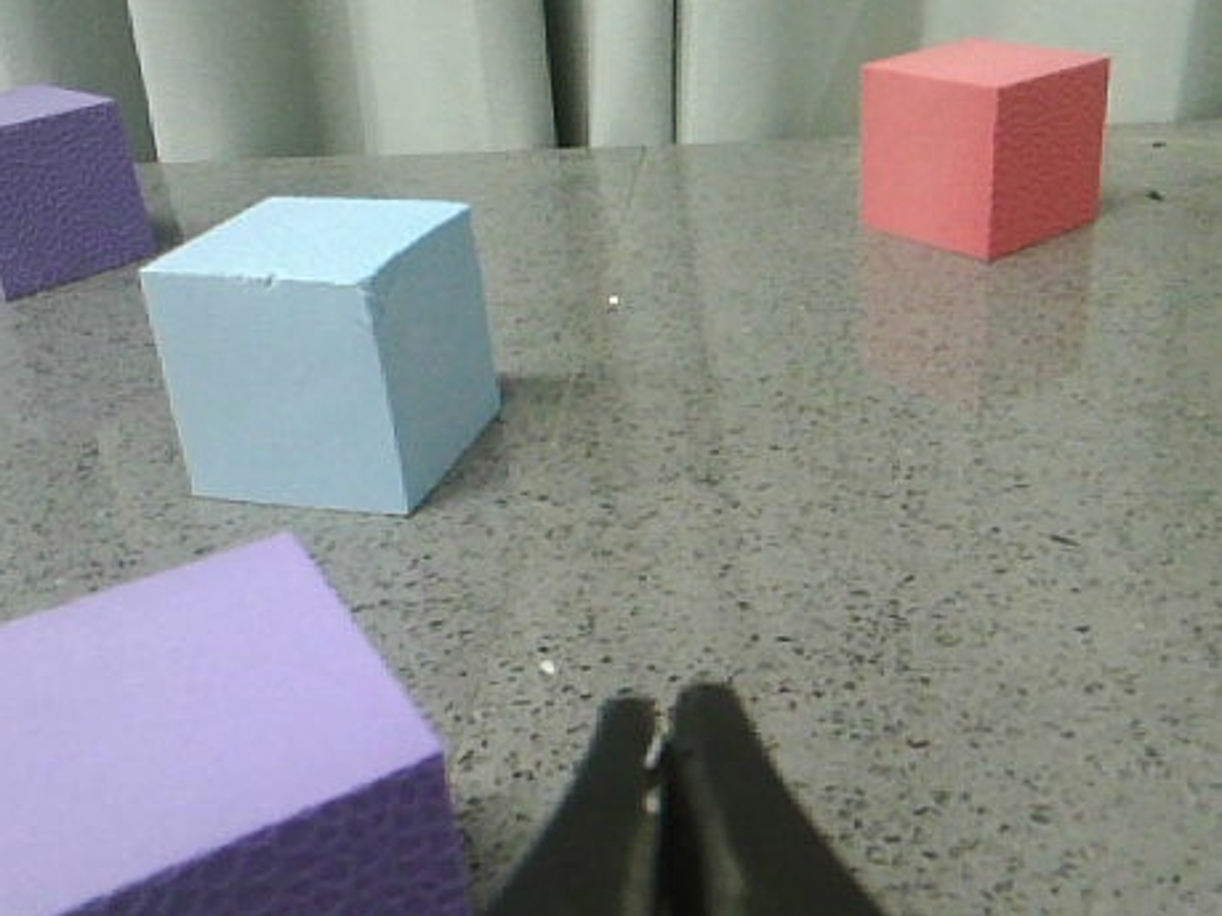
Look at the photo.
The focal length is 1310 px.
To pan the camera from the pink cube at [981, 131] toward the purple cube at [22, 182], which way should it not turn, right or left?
Right.
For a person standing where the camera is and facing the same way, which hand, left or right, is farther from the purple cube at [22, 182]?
Right.
